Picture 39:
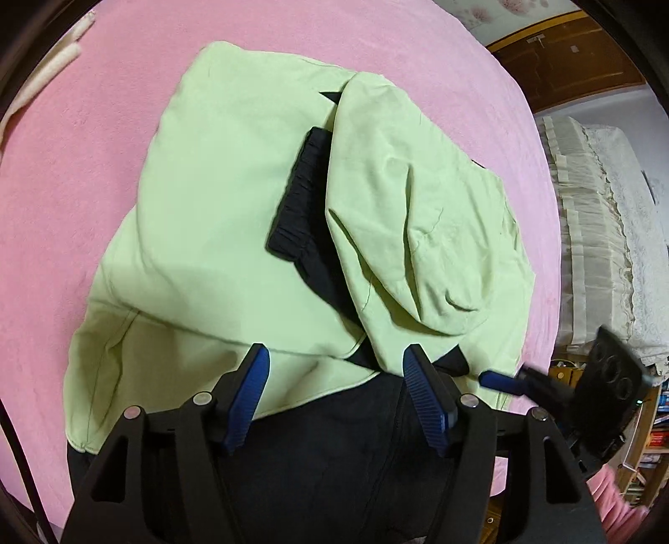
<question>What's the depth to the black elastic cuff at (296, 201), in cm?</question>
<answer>17.1 cm</answer>
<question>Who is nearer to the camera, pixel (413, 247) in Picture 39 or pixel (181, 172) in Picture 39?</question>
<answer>pixel (181, 172) in Picture 39</answer>
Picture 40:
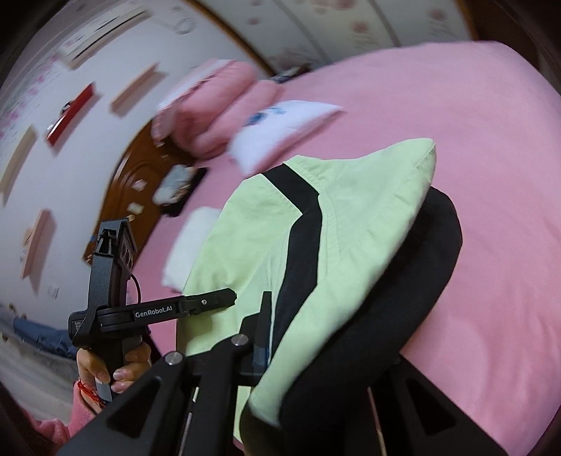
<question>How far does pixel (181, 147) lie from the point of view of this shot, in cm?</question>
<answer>117.6 cm</answer>
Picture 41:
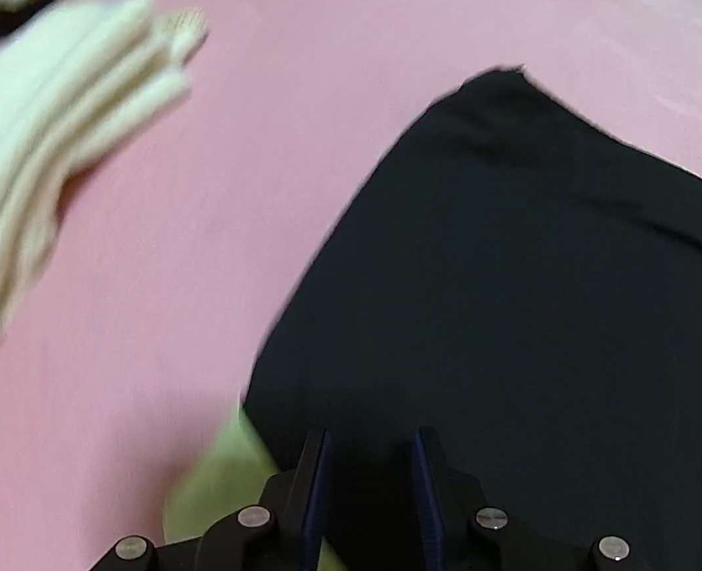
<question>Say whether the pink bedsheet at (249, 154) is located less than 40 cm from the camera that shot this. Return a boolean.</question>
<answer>true</answer>
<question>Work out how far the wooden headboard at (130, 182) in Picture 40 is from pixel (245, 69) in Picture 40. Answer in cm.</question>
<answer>101.3 cm</answer>
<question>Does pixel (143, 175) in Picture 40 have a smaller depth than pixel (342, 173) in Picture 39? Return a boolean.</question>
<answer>false</answer>
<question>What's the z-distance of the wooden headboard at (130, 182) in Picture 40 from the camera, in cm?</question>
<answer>109.7 cm</answer>
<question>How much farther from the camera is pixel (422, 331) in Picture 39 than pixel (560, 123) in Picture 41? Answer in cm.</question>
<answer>4.3 cm</answer>
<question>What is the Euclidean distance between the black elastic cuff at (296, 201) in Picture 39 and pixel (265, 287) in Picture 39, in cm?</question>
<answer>6.2 cm</answer>
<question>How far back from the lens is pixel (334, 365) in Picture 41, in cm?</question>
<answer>13.1 cm</answer>
